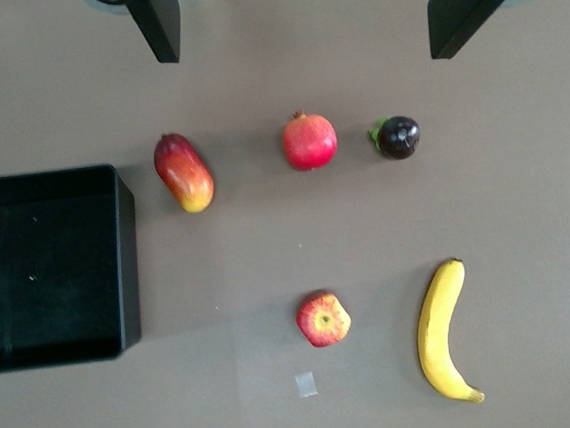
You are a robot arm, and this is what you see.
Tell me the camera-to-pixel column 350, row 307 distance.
59.7 cm.

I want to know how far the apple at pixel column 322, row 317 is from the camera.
53.7 cm.

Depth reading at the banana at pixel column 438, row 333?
55.9 cm.

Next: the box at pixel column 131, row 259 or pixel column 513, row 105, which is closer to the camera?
The box at pixel column 131, row 259.

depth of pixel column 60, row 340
57.5 cm.

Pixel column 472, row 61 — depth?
68.1 cm.

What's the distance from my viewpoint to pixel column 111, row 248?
60.3 cm.

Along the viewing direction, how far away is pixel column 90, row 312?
58.4 cm.

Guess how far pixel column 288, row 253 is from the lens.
61.0 cm.

